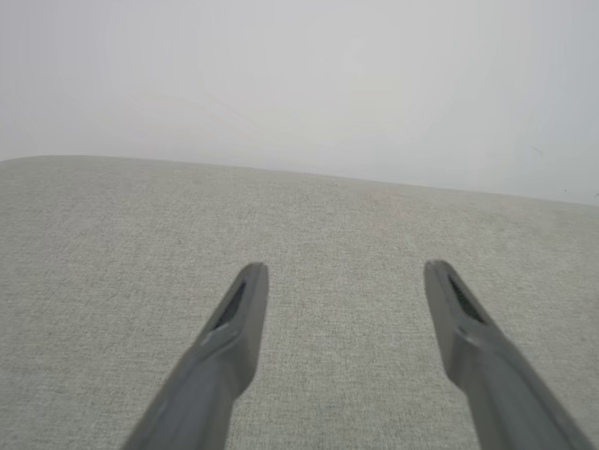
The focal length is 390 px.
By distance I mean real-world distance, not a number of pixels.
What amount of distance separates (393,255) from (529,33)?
46.0 centimetres

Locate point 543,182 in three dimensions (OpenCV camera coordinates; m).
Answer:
(0.442, -0.079, 0.669)

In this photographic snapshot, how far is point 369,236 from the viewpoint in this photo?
1.157 ft

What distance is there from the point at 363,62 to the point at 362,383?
1.546 ft

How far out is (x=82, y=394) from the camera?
0.734 feet

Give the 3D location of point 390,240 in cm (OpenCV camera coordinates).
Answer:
(8.2, 1.3, 35.0)

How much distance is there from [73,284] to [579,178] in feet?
2.539

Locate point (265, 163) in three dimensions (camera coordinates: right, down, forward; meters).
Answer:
(-0.052, -0.099, 0.636)

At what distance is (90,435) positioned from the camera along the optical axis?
0.677 feet

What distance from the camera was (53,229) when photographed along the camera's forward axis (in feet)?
1.153

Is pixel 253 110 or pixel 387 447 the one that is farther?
pixel 253 110

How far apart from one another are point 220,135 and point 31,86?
25.7 cm

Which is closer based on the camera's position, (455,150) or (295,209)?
(295,209)

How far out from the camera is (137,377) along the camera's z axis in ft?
0.761

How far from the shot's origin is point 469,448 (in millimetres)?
202

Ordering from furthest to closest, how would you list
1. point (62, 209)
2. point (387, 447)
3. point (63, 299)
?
point (62, 209) → point (63, 299) → point (387, 447)

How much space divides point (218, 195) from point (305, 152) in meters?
0.252

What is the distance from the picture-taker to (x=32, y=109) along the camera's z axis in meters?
0.589

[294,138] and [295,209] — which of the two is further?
[294,138]

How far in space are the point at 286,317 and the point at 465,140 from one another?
0.499m

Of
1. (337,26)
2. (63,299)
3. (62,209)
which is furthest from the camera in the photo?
(337,26)

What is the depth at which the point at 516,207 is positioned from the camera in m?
0.435

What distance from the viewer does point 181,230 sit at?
352 mm
